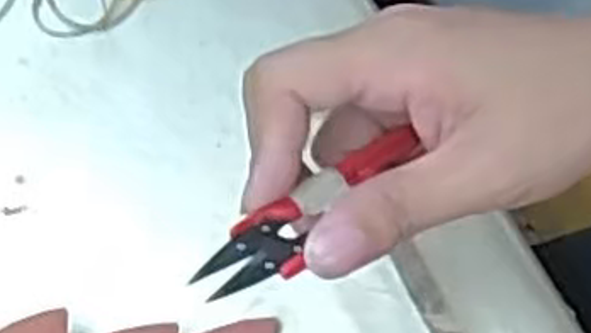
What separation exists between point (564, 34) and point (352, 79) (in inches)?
2.52

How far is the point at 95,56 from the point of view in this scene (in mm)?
517

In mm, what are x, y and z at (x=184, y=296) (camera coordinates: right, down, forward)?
(-44, 52, 478)

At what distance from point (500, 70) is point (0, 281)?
248mm

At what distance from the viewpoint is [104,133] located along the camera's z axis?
505 mm

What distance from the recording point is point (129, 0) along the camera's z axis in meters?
0.526

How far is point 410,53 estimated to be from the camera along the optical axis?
0.328m

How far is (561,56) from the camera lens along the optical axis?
335 millimetres

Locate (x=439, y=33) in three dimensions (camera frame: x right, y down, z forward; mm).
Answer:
(40, -37, 330)

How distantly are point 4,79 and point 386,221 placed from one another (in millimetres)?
243

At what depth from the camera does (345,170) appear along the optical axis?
36.2cm

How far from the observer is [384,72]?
329 mm

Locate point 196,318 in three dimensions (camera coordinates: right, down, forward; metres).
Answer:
(-0.039, 0.060, 0.474)

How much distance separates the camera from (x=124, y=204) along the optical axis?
19.53 inches

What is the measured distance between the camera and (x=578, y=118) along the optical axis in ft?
1.084
